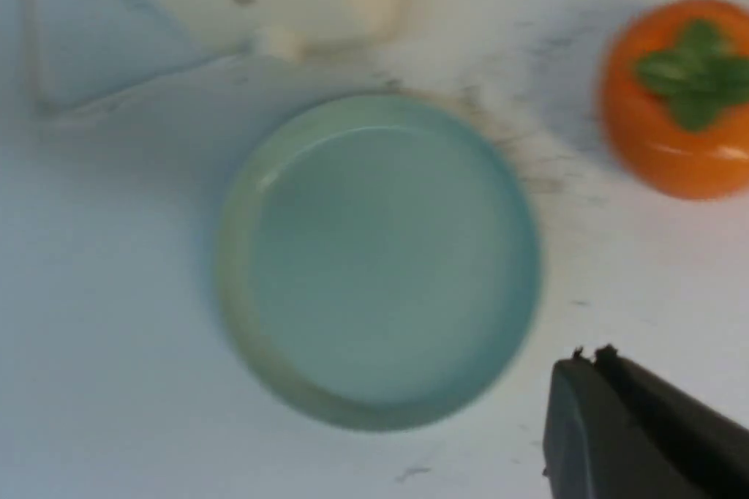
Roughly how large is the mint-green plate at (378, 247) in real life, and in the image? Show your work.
Physical size ≈ 19.3 cm
Edges: (378, 96), (378, 429)
Size in the image = 429 - 96 = 333 px
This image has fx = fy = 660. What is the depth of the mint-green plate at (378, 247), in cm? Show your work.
Depth = focal length · physical size / size in the image = 660 · 19.3 / 333 = 38.3 cm
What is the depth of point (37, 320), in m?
0.454
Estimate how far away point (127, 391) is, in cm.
41.3
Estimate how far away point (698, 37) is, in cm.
29.4
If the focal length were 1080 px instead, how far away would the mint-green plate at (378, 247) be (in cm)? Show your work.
Depth = focal length · physical size / size in the image = 1080 · 19.3 / 333 = 62.6 cm
